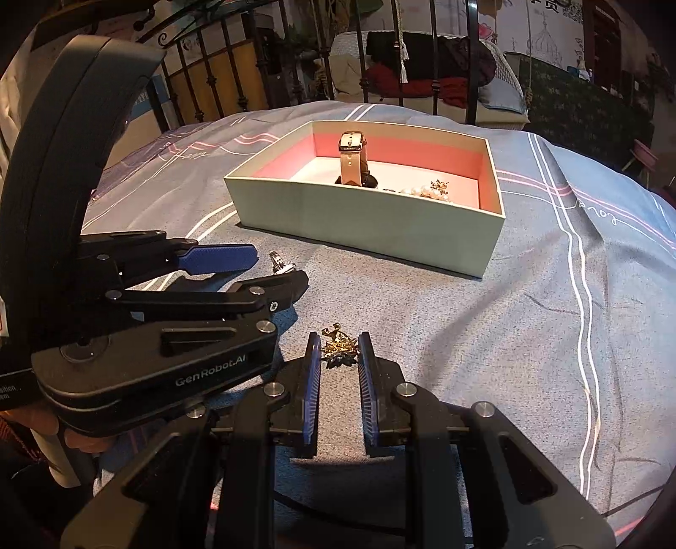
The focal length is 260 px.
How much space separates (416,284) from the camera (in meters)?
0.149

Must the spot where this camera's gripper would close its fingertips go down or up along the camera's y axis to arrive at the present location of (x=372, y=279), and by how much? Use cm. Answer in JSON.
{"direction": "up", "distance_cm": 3.2}

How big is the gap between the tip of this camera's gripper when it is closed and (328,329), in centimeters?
1.0

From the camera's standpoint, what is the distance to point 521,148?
27.5 cm

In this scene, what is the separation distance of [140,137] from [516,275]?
1.289 metres

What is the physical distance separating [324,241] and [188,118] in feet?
3.611

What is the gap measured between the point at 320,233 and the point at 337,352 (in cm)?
8.9

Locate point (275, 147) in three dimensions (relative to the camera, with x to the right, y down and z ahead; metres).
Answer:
(-0.059, -0.121, 0.225)

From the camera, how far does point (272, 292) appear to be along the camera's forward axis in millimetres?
123

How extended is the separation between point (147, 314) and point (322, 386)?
0.082 m

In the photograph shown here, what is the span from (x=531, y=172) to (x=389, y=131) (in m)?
0.187

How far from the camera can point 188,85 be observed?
704 millimetres

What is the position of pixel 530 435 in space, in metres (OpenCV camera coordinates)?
(0.086, 0.072, 0.073)

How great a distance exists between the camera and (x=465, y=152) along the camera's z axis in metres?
0.219

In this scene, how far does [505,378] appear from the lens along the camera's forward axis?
0.317ft

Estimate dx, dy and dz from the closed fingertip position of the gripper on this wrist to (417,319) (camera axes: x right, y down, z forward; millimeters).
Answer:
(42, -12, 3)

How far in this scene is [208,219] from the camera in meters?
0.215

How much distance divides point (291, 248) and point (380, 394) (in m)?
0.129

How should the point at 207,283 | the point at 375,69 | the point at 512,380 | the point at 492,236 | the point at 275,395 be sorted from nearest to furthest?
1. the point at 275,395
2. the point at 512,380
3. the point at 492,236
4. the point at 207,283
5. the point at 375,69

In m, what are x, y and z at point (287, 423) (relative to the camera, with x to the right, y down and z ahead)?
(-0.014, 0.042, 0.063)

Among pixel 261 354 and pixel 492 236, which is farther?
pixel 492 236

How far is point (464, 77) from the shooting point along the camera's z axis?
3.126 ft

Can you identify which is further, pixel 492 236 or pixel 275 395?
pixel 492 236

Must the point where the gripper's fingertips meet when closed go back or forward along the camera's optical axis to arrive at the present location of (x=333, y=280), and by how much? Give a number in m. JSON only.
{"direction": "forward", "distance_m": 0.029}

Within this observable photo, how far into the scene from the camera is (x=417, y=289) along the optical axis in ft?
0.482

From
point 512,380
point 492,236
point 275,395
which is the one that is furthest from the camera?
point 492,236
